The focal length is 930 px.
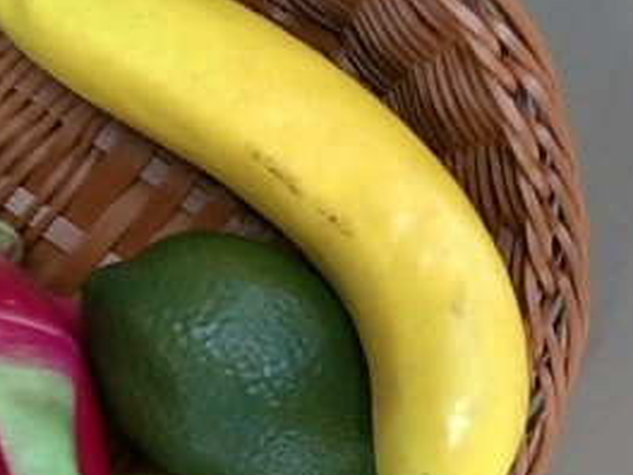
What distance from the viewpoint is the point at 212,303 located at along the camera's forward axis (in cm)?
21.9

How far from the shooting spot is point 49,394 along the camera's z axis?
0.643ft

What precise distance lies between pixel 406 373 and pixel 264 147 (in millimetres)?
61

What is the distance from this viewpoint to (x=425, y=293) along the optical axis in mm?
208

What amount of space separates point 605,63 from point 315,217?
115mm

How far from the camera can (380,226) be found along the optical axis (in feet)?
0.695

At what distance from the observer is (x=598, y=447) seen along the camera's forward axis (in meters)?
0.296

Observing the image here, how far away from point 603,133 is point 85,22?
0.152 meters

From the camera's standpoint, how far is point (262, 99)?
0.219 meters

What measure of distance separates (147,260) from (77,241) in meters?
0.053

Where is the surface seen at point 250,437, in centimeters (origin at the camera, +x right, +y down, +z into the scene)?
(-1.5, 4.8, 22.0)

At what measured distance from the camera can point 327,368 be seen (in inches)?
8.76

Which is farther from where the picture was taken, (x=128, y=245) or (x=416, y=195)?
(x=128, y=245)

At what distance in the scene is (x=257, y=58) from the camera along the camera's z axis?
0.222m

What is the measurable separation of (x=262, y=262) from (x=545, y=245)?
0.068 meters

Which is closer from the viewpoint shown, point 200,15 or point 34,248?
point 200,15

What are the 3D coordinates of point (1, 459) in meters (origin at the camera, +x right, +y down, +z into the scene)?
(-0.059, 0.042, 0.176)

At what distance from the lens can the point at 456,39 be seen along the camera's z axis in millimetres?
214

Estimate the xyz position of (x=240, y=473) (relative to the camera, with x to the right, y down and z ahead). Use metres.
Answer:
(-0.018, 0.058, 0.224)

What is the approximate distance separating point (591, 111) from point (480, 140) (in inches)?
2.74
